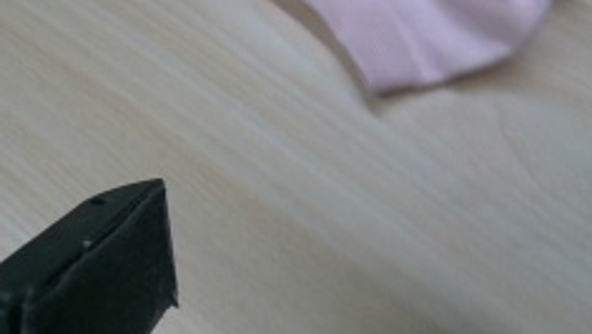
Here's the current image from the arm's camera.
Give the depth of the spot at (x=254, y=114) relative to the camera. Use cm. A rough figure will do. about 18 cm
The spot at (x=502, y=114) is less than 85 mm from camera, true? no
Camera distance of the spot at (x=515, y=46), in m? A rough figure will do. about 0.16 m
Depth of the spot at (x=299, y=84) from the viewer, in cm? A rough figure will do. about 18 cm
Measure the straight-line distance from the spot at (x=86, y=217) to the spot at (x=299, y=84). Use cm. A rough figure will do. about 11 cm
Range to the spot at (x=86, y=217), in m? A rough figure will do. about 0.08 m
